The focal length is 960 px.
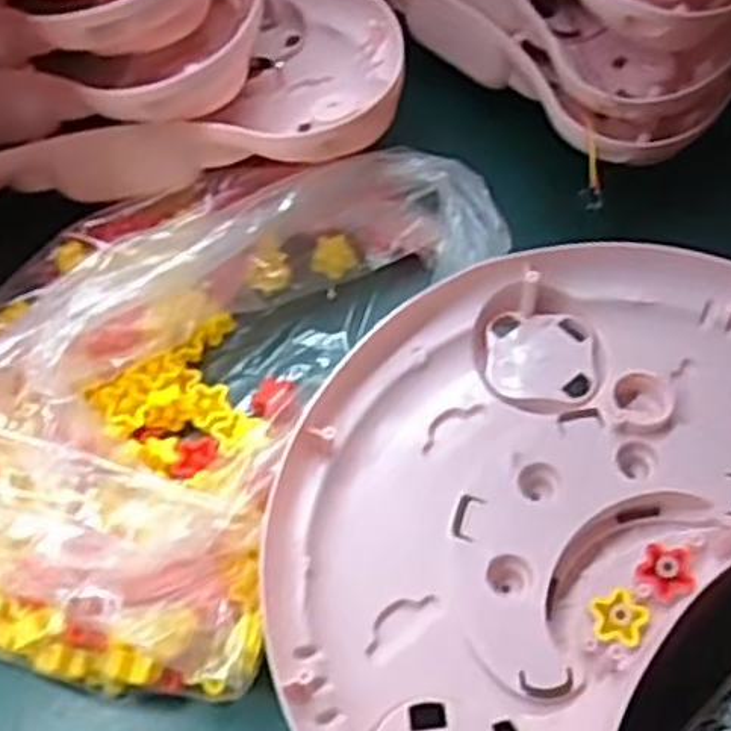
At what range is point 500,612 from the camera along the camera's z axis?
1.416 feet

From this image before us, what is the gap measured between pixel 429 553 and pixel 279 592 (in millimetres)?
74

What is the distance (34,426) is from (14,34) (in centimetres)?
22.3

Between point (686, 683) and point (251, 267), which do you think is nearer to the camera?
point (686, 683)

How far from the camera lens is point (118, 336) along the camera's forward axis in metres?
0.498

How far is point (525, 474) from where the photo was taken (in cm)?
47.1

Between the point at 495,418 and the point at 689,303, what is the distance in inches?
4.96

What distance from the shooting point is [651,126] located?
1.857 feet

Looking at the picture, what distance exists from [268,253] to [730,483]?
11.11 inches

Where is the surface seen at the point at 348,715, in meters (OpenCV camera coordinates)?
(-0.007, 0.147, 0.400)

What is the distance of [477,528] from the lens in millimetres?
448

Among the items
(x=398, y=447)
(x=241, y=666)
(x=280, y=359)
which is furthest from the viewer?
(x=280, y=359)

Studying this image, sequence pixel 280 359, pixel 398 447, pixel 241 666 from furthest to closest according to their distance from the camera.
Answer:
pixel 280 359 > pixel 398 447 > pixel 241 666

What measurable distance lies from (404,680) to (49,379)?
218mm

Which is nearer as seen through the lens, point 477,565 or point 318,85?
point 477,565

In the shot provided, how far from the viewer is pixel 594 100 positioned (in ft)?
1.785

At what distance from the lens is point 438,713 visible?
0.405m

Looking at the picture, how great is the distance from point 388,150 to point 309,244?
2.96 inches

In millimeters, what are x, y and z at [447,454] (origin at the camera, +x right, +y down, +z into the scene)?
(41, 44, 474)

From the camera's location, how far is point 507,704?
40.8cm

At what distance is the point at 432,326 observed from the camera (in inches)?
19.60

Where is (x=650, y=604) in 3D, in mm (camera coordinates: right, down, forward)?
(132, 111, 441)

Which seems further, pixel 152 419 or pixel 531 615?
pixel 152 419
